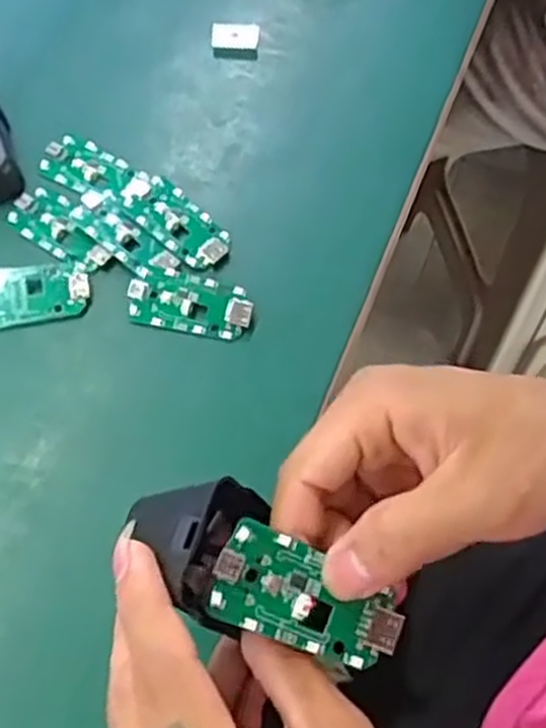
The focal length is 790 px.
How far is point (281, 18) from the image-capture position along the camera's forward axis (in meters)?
0.528

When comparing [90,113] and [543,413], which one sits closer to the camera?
[543,413]

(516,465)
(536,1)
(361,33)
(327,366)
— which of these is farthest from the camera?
(536,1)

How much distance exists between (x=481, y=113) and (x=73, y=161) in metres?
0.492

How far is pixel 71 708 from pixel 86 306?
0.197 m

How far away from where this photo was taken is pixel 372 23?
1.775ft

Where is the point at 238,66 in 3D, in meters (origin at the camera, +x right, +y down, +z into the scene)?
(-0.021, -0.189, 0.511)

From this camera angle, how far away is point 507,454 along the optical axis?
243 millimetres

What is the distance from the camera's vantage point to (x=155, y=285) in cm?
42.9

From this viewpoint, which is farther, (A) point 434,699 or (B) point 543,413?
(A) point 434,699

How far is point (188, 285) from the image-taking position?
1.411 ft

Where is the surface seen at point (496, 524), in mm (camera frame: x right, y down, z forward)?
(70, 50, 241)

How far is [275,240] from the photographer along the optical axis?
45.1 centimetres

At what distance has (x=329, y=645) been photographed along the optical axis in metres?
0.253

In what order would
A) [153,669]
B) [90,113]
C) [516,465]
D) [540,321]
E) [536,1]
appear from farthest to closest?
[540,321], [536,1], [90,113], [516,465], [153,669]

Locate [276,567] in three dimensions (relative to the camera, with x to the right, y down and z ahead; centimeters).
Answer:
(0.1, 6.5, 25.4)

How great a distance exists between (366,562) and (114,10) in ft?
1.379

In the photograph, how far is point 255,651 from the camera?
0.254 meters

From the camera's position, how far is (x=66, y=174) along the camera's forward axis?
466 mm

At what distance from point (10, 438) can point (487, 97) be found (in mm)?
603

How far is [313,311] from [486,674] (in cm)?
28.2

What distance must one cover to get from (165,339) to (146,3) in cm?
24.9

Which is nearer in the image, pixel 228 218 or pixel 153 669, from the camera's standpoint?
pixel 153 669
